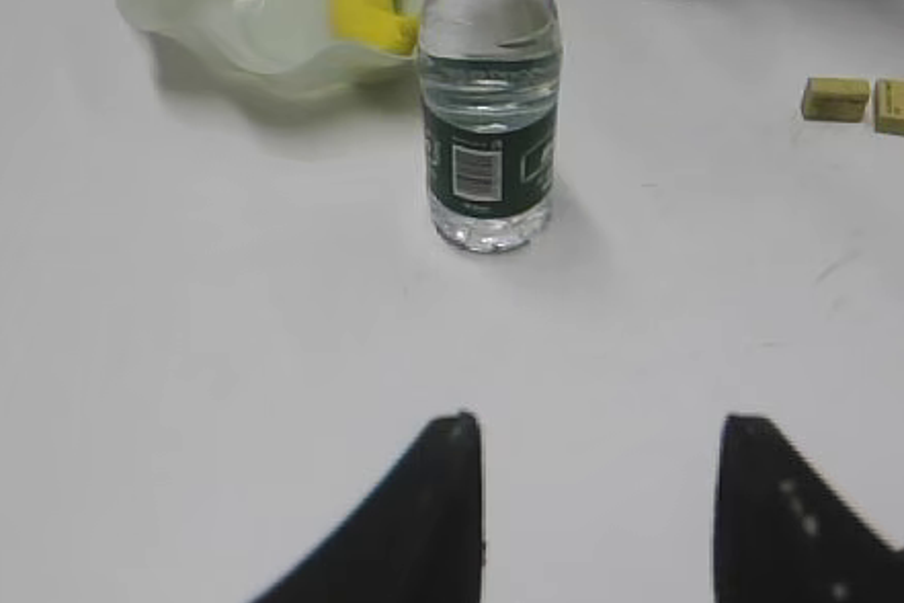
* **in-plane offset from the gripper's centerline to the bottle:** left by 4 cm / up by 0 cm
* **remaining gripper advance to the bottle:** 28 cm
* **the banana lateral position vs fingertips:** left by 11 cm
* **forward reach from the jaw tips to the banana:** 42 cm
